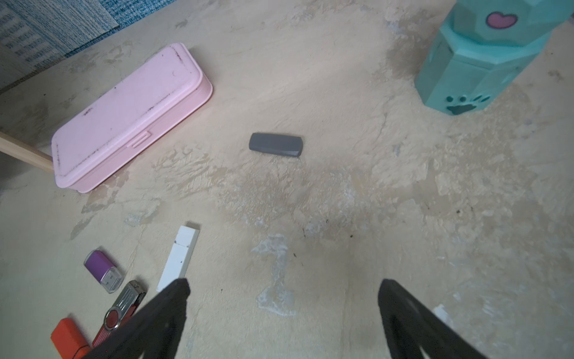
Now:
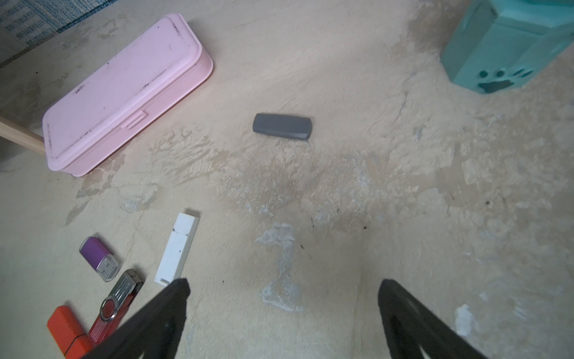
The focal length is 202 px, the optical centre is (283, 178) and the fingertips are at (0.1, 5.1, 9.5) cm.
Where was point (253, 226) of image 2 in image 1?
[249, 236]
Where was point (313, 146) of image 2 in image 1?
[304, 162]
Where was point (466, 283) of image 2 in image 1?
[441, 284]
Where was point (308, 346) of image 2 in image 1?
[301, 349]
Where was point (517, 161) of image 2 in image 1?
[482, 174]
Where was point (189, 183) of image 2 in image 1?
[190, 198]
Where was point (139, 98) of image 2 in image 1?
[144, 119]
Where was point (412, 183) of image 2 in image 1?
[392, 195]
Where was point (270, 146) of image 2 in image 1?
[265, 162]
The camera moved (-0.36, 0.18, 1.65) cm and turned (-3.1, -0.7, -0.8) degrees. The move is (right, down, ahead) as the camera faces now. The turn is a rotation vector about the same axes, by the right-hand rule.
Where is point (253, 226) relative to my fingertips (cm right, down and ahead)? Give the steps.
Same point in image 1: (249, 236)
Lens distortion: small
Without the rotation = (249, 236) rotated by (3.1, 0.7, 0.8) degrees = (251, 224)
Parallax in x = 251 - 253 = -2 px, too small to triangulate
Depth ≈ 17.1 cm
Right of the camera ≈ -2.6 cm
Down from the camera ≈ 3.8 cm
From the fingertips = (right, down, depth) - fingertips = (-2.6, 3.8, 17.1) - (0.1, 5.1, 9.5) = (-2.7, -1.3, 7.6) cm
Between the fingers? no
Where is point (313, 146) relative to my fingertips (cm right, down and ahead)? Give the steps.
Same point in image 1: (304, 162)
Lens distortion: small
Without the rotation = (304, 162) rotated by (3.1, 0.7, 0.8) degrees = (307, 151)
Parallax in x = 307 - 313 = -6 px, too small to triangulate
Depth ≈ 17.8 cm
Right of the camera ≈ 2.6 cm
Down from the camera ≈ -2.6 cm
From the fingertips = (right, down, depth) - fingertips = (2.6, -2.6, 17.8) - (0.1, 5.1, 9.5) = (2.5, -7.7, 8.3) cm
Between the fingers? no
